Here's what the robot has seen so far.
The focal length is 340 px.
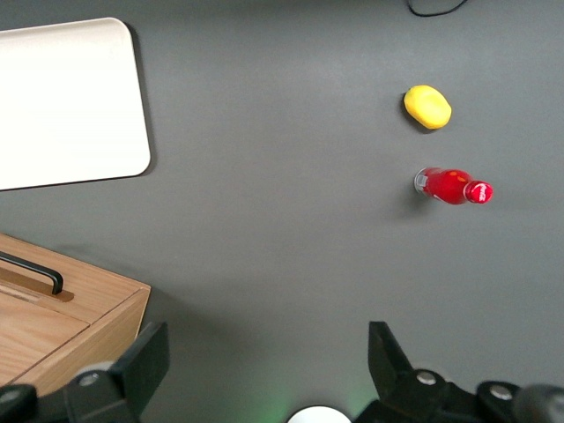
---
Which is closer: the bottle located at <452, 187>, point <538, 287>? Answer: The bottle located at <452, 187>.
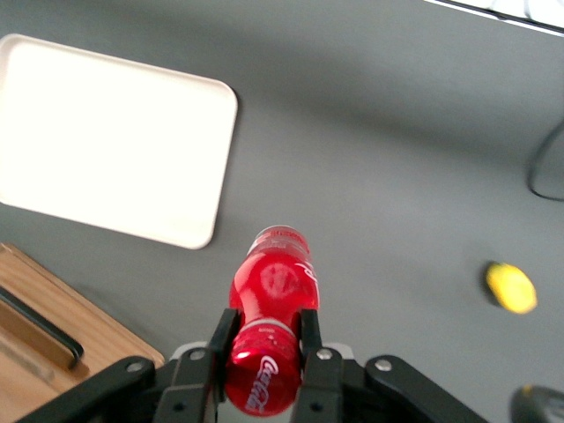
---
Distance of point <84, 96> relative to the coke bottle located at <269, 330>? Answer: Roughly 54.5 centimeters.
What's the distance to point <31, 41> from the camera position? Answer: Roughly 50.6 centimeters.
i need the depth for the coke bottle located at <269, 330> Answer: Roughly 12.1 centimeters.
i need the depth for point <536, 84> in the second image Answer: Roughly 49.5 centimeters.
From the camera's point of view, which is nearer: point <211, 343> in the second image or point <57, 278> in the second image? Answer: Point <211, 343> in the second image.
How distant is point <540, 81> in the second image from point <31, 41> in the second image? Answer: Roughly 76.0 centimeters.
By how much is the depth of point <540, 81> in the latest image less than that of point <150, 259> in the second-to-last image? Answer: 13.3 centimeters.
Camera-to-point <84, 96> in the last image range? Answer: Roughly 51.6 centimeters.
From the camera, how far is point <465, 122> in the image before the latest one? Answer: Roughly 58.0 centimeters.
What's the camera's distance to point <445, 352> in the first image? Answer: Roughly 64.7 centimeters.
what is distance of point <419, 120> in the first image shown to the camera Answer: Roughly 55.8 centimeters.
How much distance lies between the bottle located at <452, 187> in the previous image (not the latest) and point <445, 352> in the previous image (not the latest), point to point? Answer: Roughly 36.6 centimeters.
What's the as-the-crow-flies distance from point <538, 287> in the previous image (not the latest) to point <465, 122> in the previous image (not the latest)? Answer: Roughly 33.7 centimeters.
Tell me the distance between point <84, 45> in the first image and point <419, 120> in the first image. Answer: Roughly 58.0 centimeters.
